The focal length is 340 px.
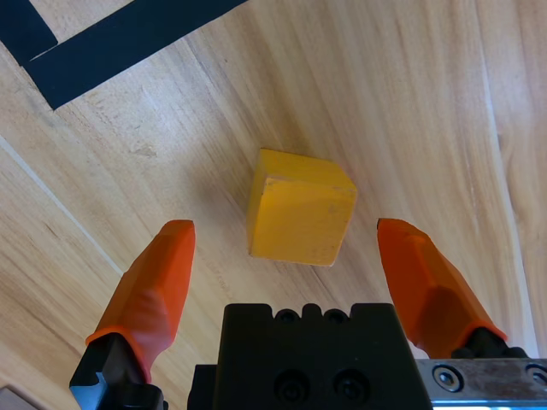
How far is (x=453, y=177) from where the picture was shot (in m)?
0.18

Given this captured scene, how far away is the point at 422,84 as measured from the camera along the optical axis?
162 millimetres

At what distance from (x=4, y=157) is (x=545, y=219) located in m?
0.30

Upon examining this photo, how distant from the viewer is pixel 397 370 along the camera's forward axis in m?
0.07

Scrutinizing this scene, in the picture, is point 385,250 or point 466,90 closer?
point 385,250

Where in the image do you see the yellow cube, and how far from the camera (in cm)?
(300,208), 13.6 cm

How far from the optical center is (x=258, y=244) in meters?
0.14

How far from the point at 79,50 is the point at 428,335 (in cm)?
17.5

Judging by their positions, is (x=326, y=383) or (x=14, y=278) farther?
(x=14, y=278)

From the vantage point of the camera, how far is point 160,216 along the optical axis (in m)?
0.18

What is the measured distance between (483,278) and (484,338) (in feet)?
0.51

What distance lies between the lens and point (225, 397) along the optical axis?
62 millimetres

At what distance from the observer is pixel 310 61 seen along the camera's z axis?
15.2 cm

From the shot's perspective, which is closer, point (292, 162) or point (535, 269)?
point (292, 162)

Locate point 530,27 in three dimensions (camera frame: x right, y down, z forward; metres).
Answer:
(0.120, -0.086, 0.156)

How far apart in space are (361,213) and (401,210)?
2.3cm

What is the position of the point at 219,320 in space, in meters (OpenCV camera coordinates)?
(-0.034, 0.069, 0.212)

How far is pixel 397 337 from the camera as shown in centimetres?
7.3
